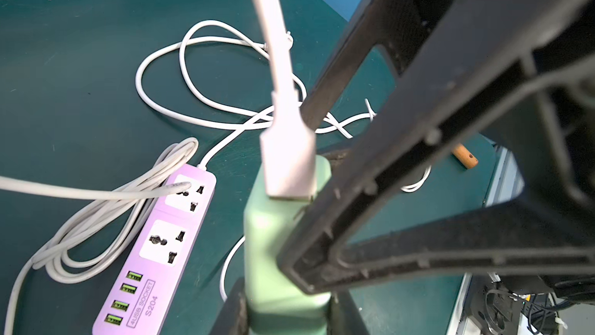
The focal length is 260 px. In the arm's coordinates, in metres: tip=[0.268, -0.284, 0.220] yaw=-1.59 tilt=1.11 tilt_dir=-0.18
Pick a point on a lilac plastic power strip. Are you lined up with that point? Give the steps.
Lilac plastic power strip: pixel (131, 317)
Going straight down, the gripper lands at: (219, 311)
Error right in the image ≈ -0.074 m
Error up in the image ≈ -0.006 m
Image right, in the arm's axes = (cos(yaw), sin(yaw)) = (cos(-1.59), sin(-1.59)) = (-0.019, -1.000)
Image up, in the arm's axes = (-sin(yaw), cos(yaw)) = (1.000, -0.019)
Move = error right × image right + error up × image up = -0.074 × (-0.019, -1.000) + (-0.006) × (1.000, -0.019) = (-0.005, 0.074) m
New position = tip + move = (0.268, -0.284) + (-0.005, 0.074) = (0.263, -0.210) m
Length of the move = √((-0.005)² + 0.074²) = 0.074 m
Lined up (within 0.02 m)? 0.074 ≥ 0.02, so no
